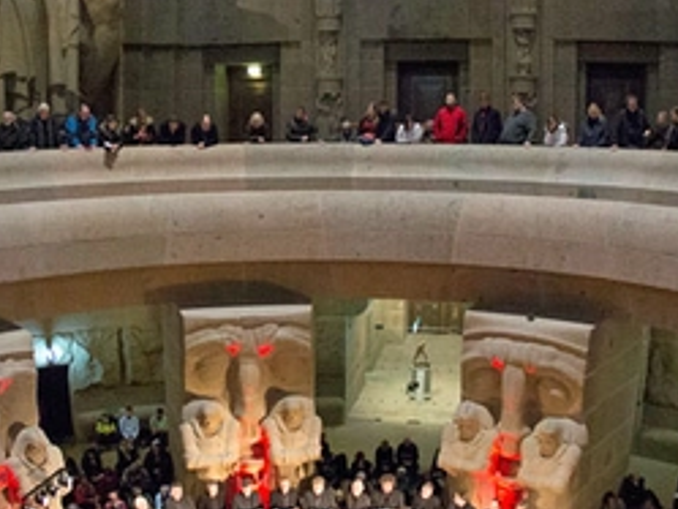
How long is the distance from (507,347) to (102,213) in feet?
15.1

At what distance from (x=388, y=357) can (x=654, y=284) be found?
23.2 ft

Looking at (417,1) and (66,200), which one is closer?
(66,200)

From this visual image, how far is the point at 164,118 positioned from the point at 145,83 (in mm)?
629

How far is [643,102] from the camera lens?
17824 millimetres

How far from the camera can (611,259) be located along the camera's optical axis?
1245 cm

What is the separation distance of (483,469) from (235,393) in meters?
2.79

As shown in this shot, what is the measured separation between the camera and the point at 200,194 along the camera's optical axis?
531 inches

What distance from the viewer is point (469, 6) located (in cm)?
1742

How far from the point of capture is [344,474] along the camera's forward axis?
551 inches

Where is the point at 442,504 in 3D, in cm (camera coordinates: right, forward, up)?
(106, 1244, -256)

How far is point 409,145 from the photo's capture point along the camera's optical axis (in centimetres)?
1411

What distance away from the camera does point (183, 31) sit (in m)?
17.7

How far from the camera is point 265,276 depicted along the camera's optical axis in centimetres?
1392

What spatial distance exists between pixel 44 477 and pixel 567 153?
21.8ft

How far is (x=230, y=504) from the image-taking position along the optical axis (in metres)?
12.8

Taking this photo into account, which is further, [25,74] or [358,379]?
[358,379]

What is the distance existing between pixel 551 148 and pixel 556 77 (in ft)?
14.0

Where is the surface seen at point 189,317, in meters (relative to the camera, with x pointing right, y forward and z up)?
(-1.63, 12.80, -0.67)

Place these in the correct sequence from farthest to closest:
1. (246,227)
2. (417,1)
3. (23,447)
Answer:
(417,1) > (246,227) > (23,447)

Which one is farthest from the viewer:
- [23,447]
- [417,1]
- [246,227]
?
[417,1]

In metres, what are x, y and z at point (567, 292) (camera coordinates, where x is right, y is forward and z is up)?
(2.52, 13.15, -0.40)
